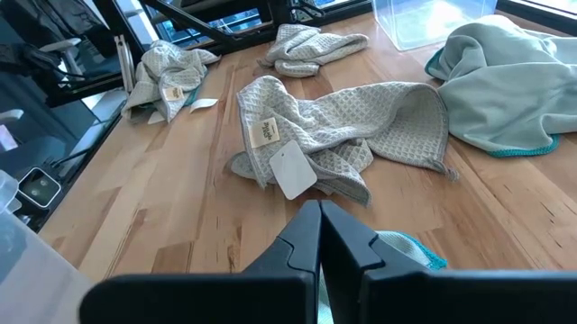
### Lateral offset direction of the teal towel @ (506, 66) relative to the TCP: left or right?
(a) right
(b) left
a

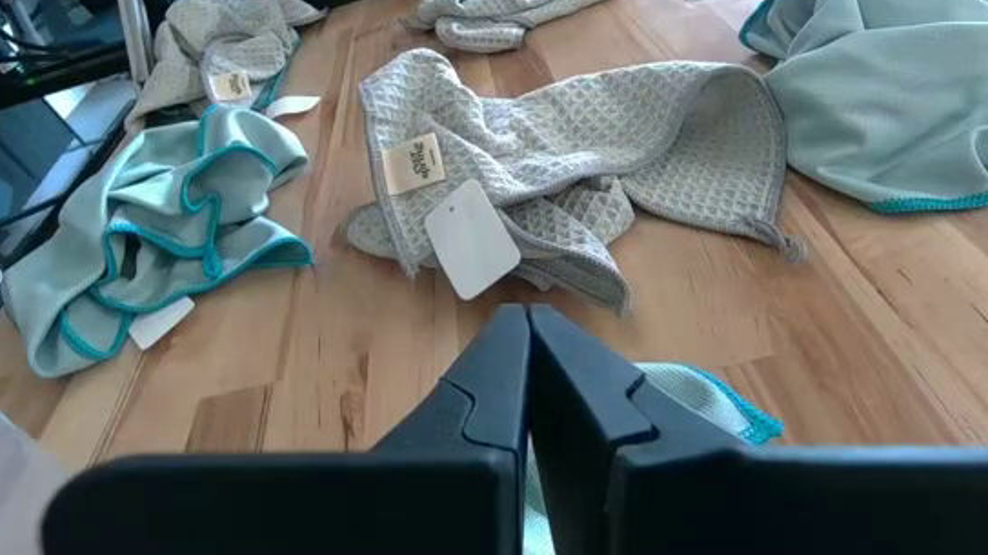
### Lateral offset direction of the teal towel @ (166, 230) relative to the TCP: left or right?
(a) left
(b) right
a

